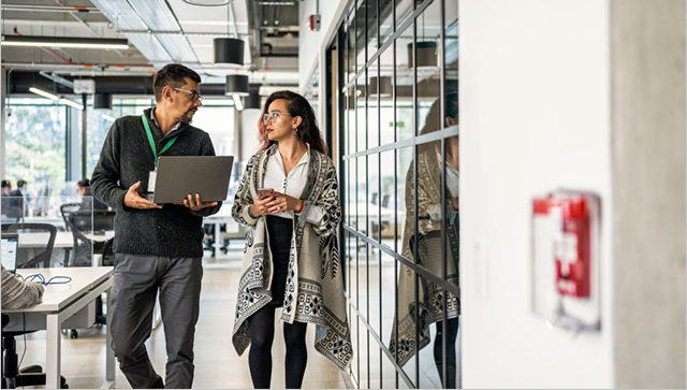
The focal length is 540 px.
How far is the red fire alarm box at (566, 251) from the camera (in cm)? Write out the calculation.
Endpoints: (565, 189), (565, 328)
Physical size ≈ 18.8 cm
Size in pixels = 328 - 189 = 139 px
Depth = focal length × physical size / size in pixels = 540 × 18.8 / 139 = 73.0 cm
